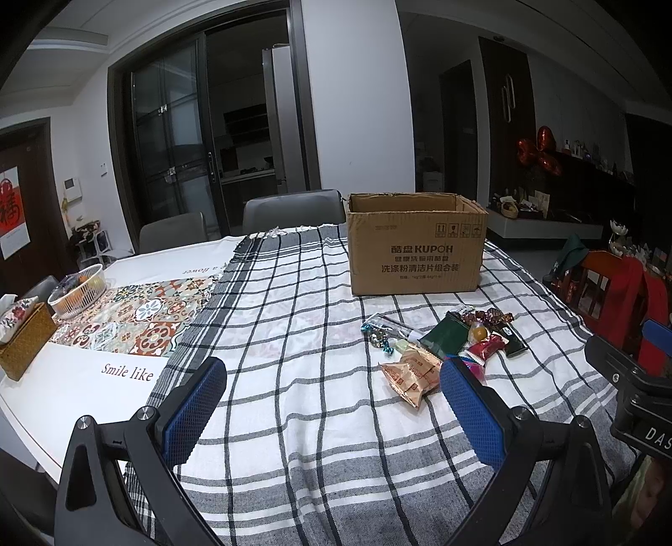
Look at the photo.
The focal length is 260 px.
- Depth reading at the dark green pouch @ (x=446, y=336)? Use mm. Leave out the unit.
= 315
- Depth reading at the checked tablecloth @ (x=294, y=378)? Use mm. Leave out the unit.
= 304
- Depth reading at the patterned runner @ (x=135, y=315)? Use mm. Leave out the unit.
= 465
- Depth reading at the tan biscuit pack @ (x=414, y=374)? Use mm. Leave out the unit.
= 248
